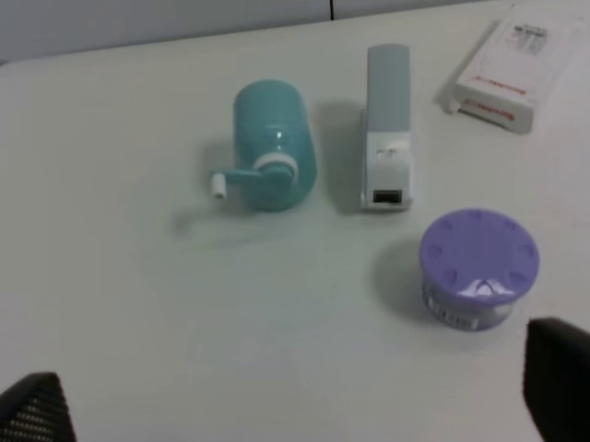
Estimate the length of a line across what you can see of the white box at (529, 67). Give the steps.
True size: about 8.0 cm
Edge pixels: (485, 42), (554, 82)
Size in pixels = sqrt((554 - 485)^2 + (82 - 42)^2) = 80 px
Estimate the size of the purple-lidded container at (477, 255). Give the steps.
True size: about 8.4 cm
Edge pixels: (479, 209), (479, 330)
Size in pixels = 330 - 209 = 121 px
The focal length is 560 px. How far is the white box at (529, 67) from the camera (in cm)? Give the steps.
Distance from the camera = focal length * true size / size in pixels = 560 * 8.0 / 80 = 56.0 cm
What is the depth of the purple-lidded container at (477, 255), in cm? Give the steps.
Distance from the camera = focal length * true size / size in pixels = 560 * 8.4 / 121 = 38.9 cm
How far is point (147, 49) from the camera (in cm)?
64.8
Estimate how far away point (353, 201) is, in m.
0.483
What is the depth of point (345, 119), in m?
0.546
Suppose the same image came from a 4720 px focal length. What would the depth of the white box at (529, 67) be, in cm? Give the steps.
Distance from the camera = focal length * true size / size in pixels = 4720 * 8.0 / 80 = 472.0 cm
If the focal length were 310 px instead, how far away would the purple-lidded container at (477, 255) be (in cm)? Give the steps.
Distance from the camera = focal length * true size / size in pixels = 310 * 8.4 / 121 = 21.5 cm
